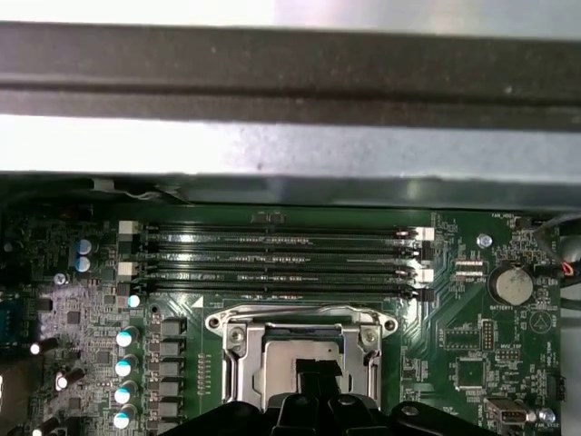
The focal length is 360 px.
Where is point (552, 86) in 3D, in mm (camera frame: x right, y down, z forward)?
(33, -17, 45)

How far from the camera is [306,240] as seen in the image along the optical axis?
0.193 metres

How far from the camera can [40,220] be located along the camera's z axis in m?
0.191

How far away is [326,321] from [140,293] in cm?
9.6

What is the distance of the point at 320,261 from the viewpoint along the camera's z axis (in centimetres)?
19.2

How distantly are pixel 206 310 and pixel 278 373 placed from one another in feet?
0.164

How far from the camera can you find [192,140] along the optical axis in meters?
0.045

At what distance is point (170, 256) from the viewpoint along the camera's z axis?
0.190 meters

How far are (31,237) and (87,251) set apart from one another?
0.036 meters

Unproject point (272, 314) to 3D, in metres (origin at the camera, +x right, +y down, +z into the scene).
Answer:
(-0.009, 0.048, 0.190)

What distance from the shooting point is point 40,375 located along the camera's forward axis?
0.187 m

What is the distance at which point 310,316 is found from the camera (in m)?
0.191

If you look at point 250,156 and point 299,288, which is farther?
point 299,288

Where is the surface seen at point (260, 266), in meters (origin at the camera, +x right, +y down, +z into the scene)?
(-0.016, 0.023, 0.191)

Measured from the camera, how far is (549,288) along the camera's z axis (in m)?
0.197

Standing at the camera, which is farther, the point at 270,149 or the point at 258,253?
the point at 258,253

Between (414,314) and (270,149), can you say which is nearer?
(270,149)

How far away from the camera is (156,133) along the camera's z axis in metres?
0.045

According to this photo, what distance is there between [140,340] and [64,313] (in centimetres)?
4.3

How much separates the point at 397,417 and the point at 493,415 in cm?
13.4

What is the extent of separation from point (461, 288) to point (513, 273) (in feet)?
0.090
